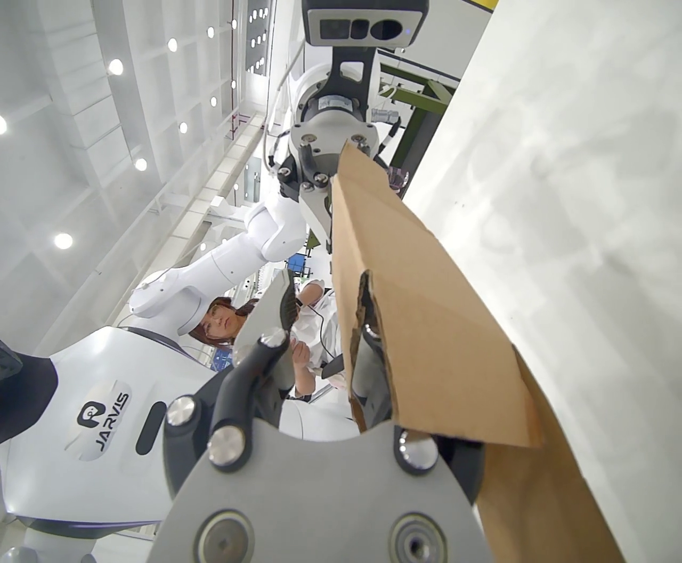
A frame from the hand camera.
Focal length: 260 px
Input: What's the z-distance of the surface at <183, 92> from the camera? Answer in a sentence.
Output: From the lens, the surface at <183, 92> is about 4.56 meters away.
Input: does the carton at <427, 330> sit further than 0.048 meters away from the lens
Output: yes
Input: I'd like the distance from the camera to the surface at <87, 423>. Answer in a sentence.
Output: Along the camera's viewing axis, the surface at <87, 423> is 0.29 meters out.
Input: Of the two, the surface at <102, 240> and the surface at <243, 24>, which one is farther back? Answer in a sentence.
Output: Out of the surface at <102, 240> and the surface at <243, 24>, the one further from the camera is the surface at <243, 24>.
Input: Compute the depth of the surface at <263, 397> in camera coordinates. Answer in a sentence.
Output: Measured from the camera, the surface at <263, 397> is 0.07 meters away.
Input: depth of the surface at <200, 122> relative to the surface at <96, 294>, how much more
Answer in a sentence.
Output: In this image, the surface at <200, 122> is behind the surface at <96, 294> by roughly 1.42 meters.
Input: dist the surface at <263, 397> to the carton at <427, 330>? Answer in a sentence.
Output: The 3D distance between the surface at <263, 397> and the carton at <427, 330> comes to 0.05 meters.
